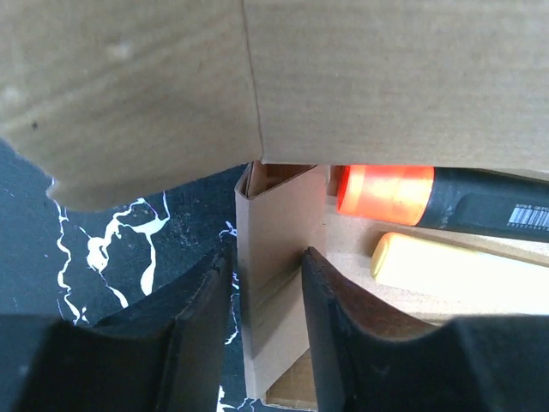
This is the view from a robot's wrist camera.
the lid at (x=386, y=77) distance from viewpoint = 7.9 centimetres
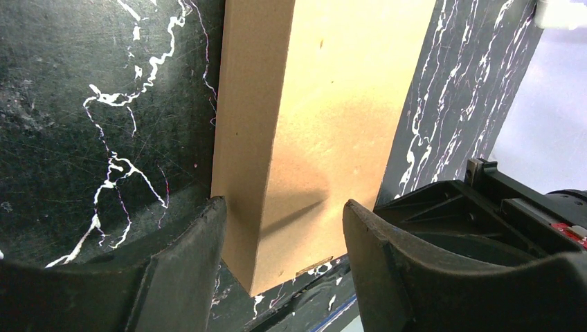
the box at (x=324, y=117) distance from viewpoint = 12.9 centimetres
